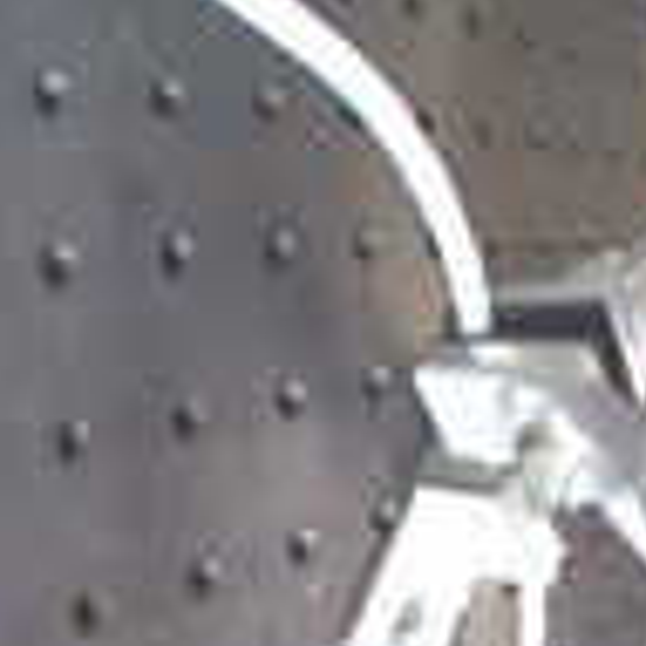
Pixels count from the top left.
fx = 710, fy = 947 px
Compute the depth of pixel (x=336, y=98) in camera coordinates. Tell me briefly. Pixel (x=336, y=98) has a depth from the camera of 166 mm.
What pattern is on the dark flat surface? Rows of small round dots
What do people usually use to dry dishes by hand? A tea towel
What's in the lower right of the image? It's a shiny, silvery-white angular part that looks like metal.
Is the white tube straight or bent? It's bent in a smooth curve.
